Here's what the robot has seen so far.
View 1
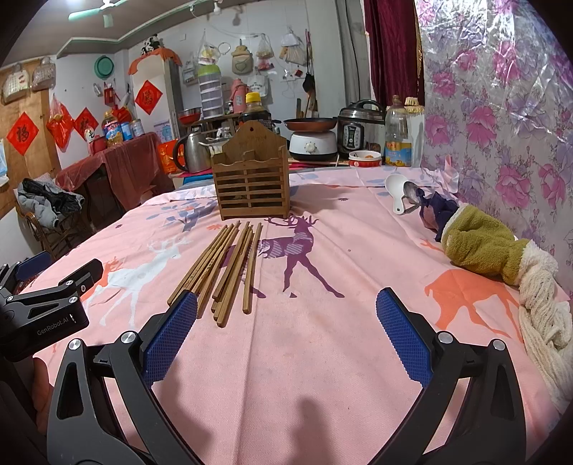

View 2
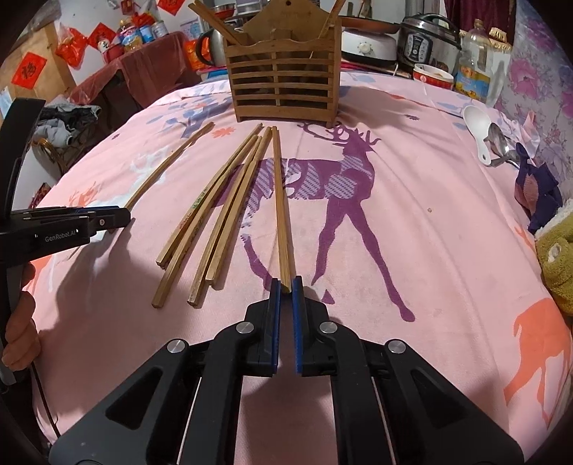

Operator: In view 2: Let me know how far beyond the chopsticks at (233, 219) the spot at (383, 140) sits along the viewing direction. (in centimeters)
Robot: 6.0 cm
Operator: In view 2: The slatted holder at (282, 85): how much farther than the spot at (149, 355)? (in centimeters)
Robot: 13.6 cm
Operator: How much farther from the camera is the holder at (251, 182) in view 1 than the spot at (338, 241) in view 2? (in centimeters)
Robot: 27.4 cm
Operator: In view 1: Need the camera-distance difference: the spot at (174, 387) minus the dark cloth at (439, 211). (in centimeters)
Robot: -15.5 cm
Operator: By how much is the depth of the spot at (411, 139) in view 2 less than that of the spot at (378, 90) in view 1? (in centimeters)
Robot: 68.1 cm
